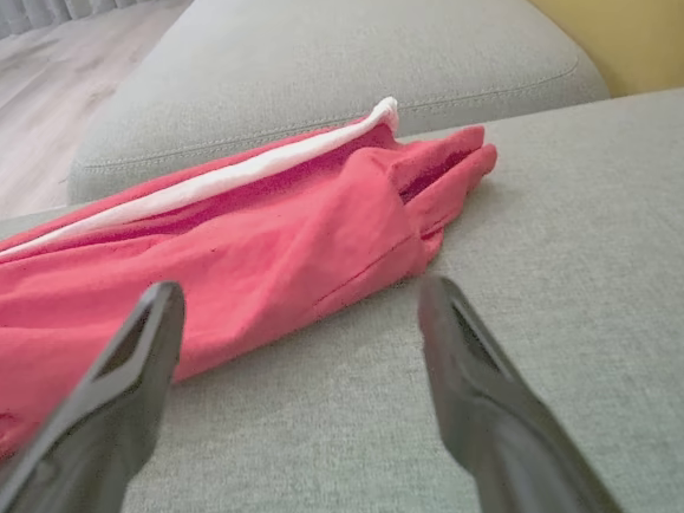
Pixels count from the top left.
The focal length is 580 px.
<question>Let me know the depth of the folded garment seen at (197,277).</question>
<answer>0.232 metres</answer>
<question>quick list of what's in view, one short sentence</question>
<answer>A pinkish-red garment with a white strip, a grey upholstered sofa, two dark gripper fingers, a bit of light floor and a yellow patch in the corner.</answer>
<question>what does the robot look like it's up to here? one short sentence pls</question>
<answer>It seems to be reaching in to handle or pick up some clothing on a sofa.</answer>
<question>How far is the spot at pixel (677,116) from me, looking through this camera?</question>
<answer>0.359 metres</answer>
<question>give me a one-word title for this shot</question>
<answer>Laundry</answer>
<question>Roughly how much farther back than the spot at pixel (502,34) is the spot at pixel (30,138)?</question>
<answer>1.121 metres</answer>
